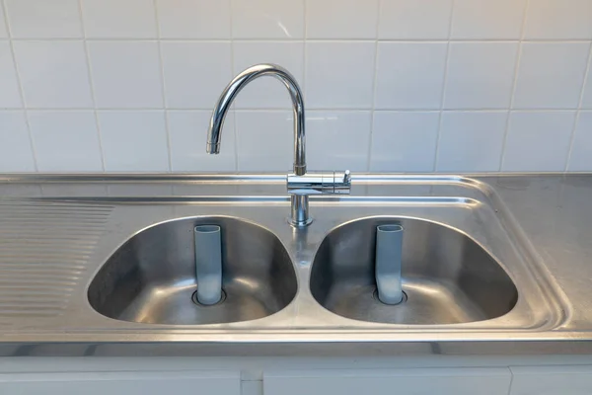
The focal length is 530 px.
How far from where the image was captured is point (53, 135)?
1147 millimetres

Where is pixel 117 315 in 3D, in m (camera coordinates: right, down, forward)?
(-0.32, 0.21, 0.96)

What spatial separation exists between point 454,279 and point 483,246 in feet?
0.42

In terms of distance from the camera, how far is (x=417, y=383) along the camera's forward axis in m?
0.74

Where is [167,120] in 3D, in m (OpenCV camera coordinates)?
(-0.28, -0.16, 1.13)

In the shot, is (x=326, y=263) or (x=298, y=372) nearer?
(x=298, y=372)

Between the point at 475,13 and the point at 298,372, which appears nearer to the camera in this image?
the point at 298,372

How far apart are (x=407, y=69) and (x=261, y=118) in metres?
0.32

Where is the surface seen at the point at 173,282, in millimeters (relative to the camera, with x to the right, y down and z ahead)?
(-249, 173, 1074)

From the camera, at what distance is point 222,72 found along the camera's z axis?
1.09 meters

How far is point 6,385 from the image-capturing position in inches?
29.0

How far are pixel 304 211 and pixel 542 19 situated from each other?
61 cm

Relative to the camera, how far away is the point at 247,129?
44.9 inches

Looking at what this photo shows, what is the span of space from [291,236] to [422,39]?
1.58 feet

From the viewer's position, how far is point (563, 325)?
2.39 ft

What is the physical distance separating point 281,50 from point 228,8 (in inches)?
5.2

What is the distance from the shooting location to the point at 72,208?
1.09 m

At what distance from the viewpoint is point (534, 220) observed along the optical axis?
1.01 metres

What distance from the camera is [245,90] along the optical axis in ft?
3.61

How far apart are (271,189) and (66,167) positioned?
1.52ft
